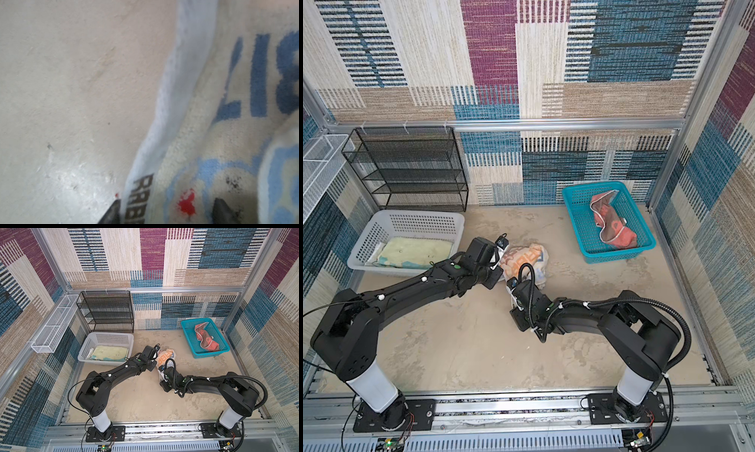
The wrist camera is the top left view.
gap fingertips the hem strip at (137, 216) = 1.6 cm
